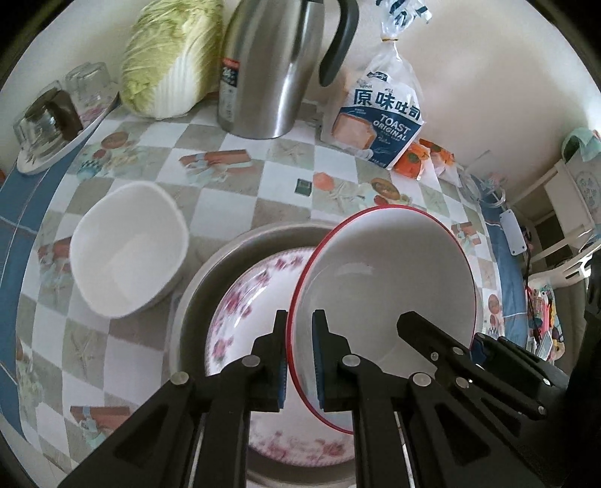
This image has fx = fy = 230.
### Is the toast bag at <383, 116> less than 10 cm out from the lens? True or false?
false

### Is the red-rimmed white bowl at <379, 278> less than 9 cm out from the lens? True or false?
false

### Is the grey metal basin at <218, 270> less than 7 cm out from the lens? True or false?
false

